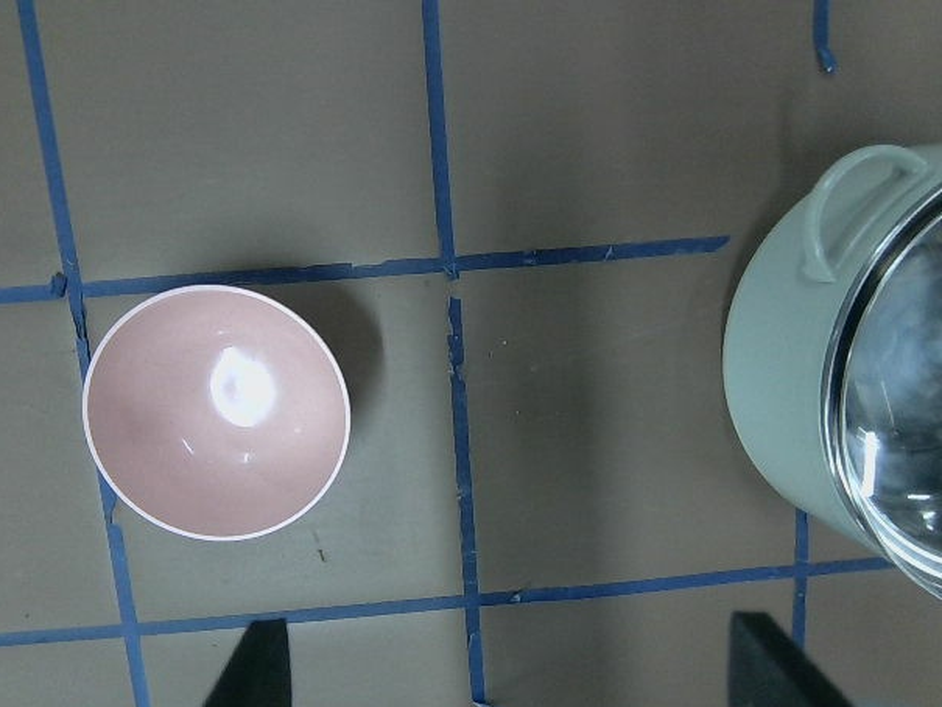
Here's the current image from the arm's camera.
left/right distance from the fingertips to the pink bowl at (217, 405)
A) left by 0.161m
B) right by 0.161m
A) left by 0.161m
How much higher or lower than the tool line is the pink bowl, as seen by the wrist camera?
Up by 0.006m
